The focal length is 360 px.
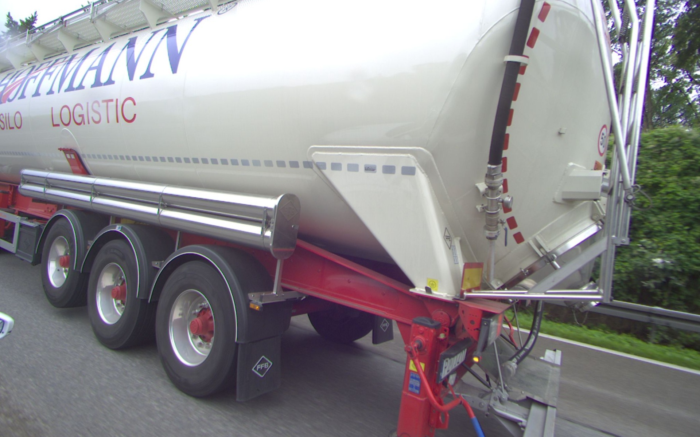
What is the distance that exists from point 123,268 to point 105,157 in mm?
1360

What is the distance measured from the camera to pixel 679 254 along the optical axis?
6.63ft

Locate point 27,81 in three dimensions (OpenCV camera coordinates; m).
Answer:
(-4.63, -2.02, 5.14)

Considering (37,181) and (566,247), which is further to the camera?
(37,181)

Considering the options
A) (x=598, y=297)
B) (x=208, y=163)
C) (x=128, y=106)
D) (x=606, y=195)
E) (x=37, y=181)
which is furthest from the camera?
(x=37, y=181)

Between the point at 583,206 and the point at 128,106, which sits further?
the point at 128,106

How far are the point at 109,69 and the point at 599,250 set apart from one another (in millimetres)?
4671

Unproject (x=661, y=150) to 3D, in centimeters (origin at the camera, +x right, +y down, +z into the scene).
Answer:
(158, -38, 183)

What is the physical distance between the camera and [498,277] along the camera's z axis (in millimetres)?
1970

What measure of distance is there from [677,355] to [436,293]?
5.66 meters

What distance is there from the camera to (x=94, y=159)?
4312mm

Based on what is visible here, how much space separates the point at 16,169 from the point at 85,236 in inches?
140

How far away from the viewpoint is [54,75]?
468 cm

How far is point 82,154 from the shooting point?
4464 millimetres

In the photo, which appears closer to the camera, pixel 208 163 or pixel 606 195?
pixel 606 195

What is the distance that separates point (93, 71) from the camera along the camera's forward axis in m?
3.98

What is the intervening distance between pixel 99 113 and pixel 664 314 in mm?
4963

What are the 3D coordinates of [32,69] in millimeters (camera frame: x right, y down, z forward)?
(-4857, -2339, 5485)

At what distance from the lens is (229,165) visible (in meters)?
3.01

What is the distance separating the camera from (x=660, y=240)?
2051mm

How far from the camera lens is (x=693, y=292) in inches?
63.9

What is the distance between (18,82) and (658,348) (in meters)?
11.7

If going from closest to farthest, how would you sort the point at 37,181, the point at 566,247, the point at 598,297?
the point at 566,247
the point at 598,297
the point at 37,181
